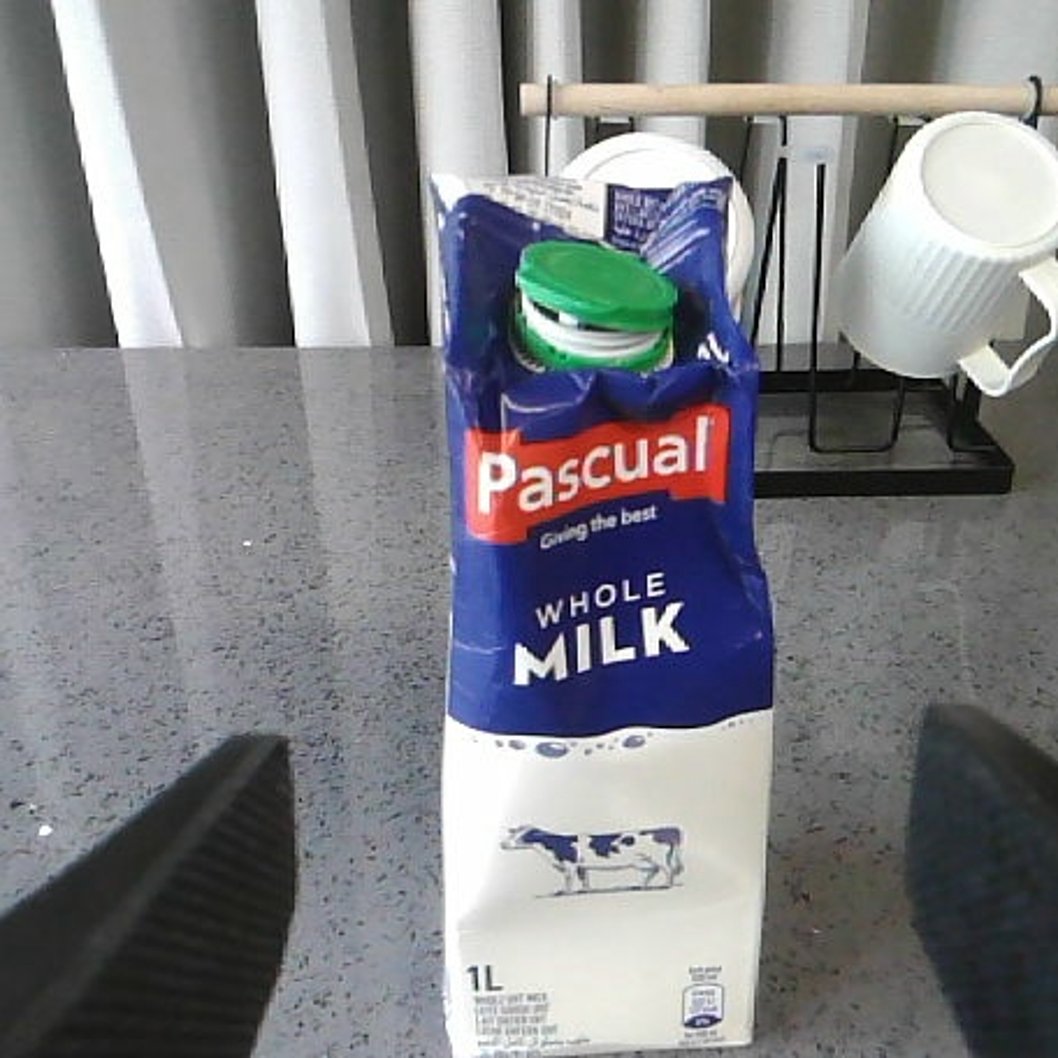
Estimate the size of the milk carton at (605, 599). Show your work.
Physical size ~ 20.4 cm
Opposite edges: (602, 185), (610, 1048)
Size in pixels = sqrt((610 - 602)**2 + (1048 - 185)**2) = 863 px
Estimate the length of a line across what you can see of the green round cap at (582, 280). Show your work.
Physical size ~ 2.9 cm
Opposite edges: (520, 262), (671, 307)
Size in pixels = sqrt((671 - 520)**2 + (307 - 262)**2) = 158 px
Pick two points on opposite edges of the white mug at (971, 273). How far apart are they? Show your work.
Physical size ~ 11.5 cm
Opposite edges: (915, 377), (1045, 141)
Size in pixels = sqrt((1045 - 915)**2 + (377 - 141)**2) = 269 px
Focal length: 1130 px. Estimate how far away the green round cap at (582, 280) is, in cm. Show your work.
Depth = focal length * physical size / size in pixels = 1130 * 2.9 / 158 = 20.7 cm
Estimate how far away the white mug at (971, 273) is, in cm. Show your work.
Depth = focal length * physical size / size in pixels = 1130 * 11.5 / 269 = 48.3 cm
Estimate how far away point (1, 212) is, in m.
0.678
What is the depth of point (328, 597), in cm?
46.5
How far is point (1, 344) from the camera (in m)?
0.706
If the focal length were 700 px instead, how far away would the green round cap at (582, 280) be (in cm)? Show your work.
Depth = focal length * physical size / size in pixels = 700 * 2.9 / 158 = 12.8 cm
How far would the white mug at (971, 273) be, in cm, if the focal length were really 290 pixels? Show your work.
Depth = focal length * physical size / size in pixels = 290 * 11.5 / 269 = 12.4 cm
